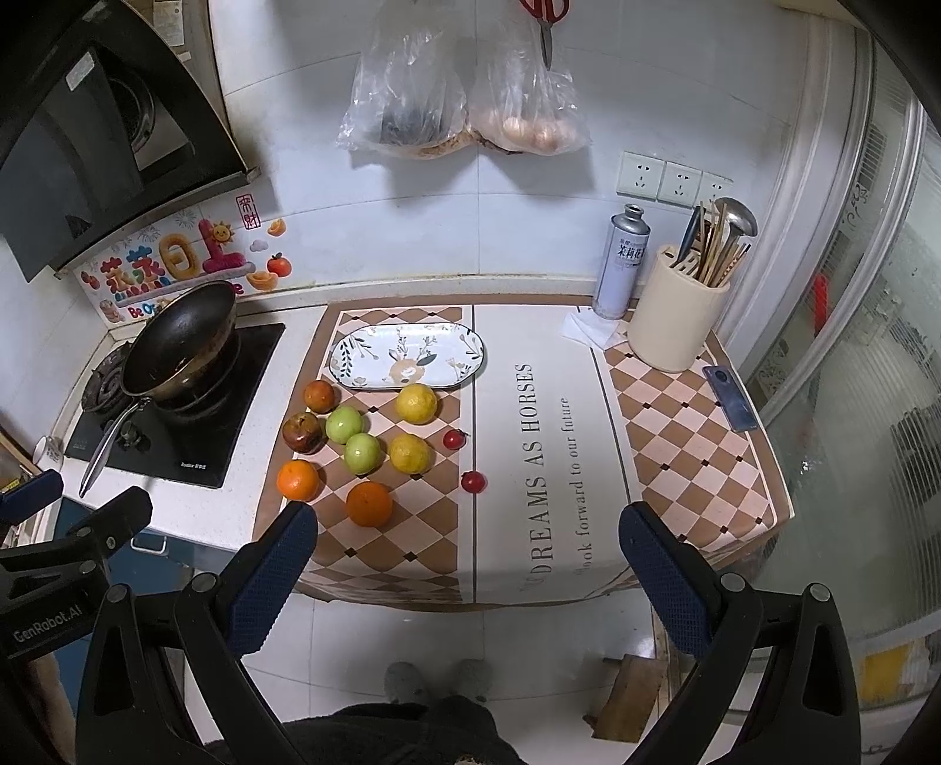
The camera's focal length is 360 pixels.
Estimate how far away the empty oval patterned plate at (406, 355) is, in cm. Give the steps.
True size ≈ 27.8 cm
Opposite edges: (330, 357), (482, 354)
Size in the image = sqrt((482 - 330)^2 + (357 - 354)^2) = 152 px
Distance from the camera = focal length * true size / size in the image = 360 * 27.8 / 152 = 65.8 cm
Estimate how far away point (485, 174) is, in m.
0.560
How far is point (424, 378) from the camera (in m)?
0.618
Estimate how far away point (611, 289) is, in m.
0.661
